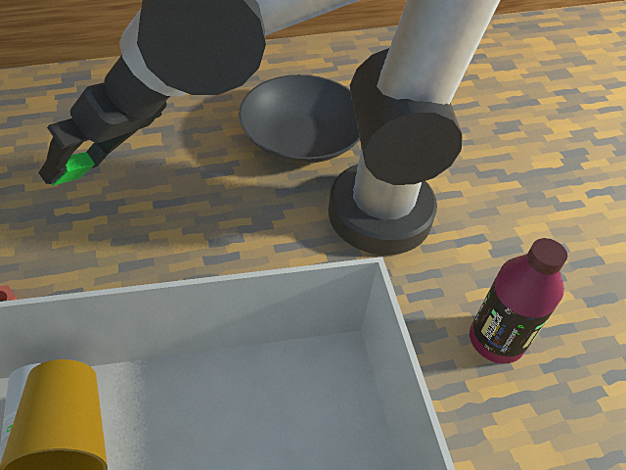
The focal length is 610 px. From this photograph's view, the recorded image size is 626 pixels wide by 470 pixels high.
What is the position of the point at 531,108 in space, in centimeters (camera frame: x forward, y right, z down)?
(89.9, 31.5, -18.3)

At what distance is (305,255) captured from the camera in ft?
2.293

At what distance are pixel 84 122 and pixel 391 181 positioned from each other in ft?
0.981

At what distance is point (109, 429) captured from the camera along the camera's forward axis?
1.809 ft

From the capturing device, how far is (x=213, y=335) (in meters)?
0.589

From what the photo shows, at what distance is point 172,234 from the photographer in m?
0.704

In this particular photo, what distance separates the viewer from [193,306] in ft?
1.787

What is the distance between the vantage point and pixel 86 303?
50.9 centimetres

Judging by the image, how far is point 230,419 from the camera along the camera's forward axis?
1.858 ft

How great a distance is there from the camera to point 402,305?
0.665 meters

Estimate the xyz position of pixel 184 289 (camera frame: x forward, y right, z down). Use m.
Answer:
(0.522, -0.110, 0.047)

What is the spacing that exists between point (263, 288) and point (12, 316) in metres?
0.212

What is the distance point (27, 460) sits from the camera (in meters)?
0.460

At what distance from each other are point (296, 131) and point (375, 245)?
22.2cm

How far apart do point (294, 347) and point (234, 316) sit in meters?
0.082

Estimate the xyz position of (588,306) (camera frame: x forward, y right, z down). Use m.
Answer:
(0.682, 0.299, 0.078)

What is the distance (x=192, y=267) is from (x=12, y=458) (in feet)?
0.976

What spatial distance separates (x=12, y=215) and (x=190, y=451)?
0.362m
